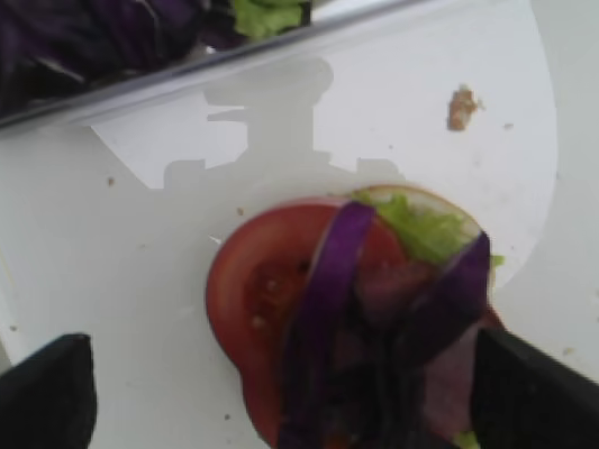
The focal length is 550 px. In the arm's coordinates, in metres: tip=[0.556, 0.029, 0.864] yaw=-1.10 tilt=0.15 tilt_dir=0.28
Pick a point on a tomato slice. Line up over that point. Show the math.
Tomato slice: pixel (257, 291)
Spot straight below the gripper: (281, 331)
Error right in the image: about -0.006 m
Error up in the image: about 0.005 m
Image right, in the arm's axes = (cos(yaw), sin(yaw)) = (cos(-1.10), sin(-1.10)) = (0.454, -0.891)
Image up, in the arm's axes = (-sin(yaw), cos(yaw)) = (0.891, 0.454)
Move = error right * image right + error up * image up = -0.006 * (0.454, -0.891) + 0.005 * (0.891, 0.454) = (0.002, 0.008) m
Goal = tip + move = (0.556, 0.029) + (0.002, 0.008) = (0.558, 0.037) m
Length of the move = sqrt(0.002^2 + 0.008^2) = 0.008 m
Lined up already (within 0.02 m)? 0.008 < 0.02, so yes
